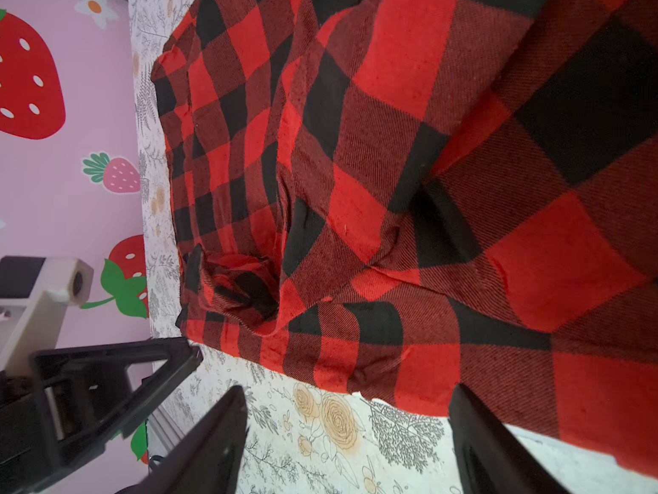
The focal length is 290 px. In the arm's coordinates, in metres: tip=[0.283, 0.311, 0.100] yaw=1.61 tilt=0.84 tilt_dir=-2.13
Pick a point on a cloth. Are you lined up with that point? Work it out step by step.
Cloth: at (465, 193)
Where the gripper would land if lowered vertically: (438, 342)
Gap right in the picture: about 0.015 m
Gap up in the picture: about 0.068 m
Picture right, in the arm's axes = (cos(yaw), sin(yaw)) = (cos(1.61), sin(1.61)) = (-0.039, 0.999)
Picture up, in the arm's axes = (-sin(yaw), cos(yaw)) = (-0.999, -0.039)
Move = gap right * picture right + gap up * picture up = 0.015 * (-0.039, 0.999) + 0.068 * (-0.999, -0.039) = (-0.069, 0.012) m
Goal = tip + move = (0.283, 0.311) + (-0.069, 0.012) = (0.214, 0.323) m
Distance to move = sqrt((-0.069)^2 + 0.012^2) = 0.070 m
Lined up (within 0.02 m)? 0.070 >= 0.02, so no
